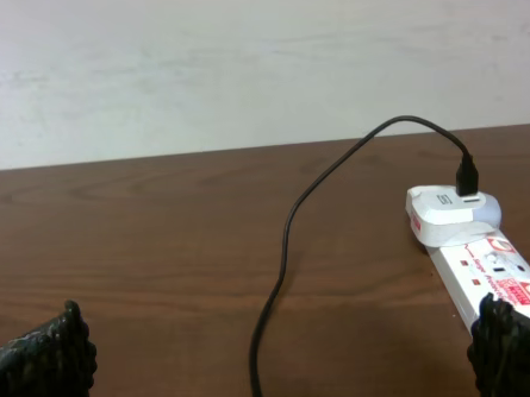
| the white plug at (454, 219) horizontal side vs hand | right |
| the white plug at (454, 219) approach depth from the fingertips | 21.4 centimeters |
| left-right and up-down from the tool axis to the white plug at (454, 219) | 14.6 centimeters to the right / 7.0 centimeters down |
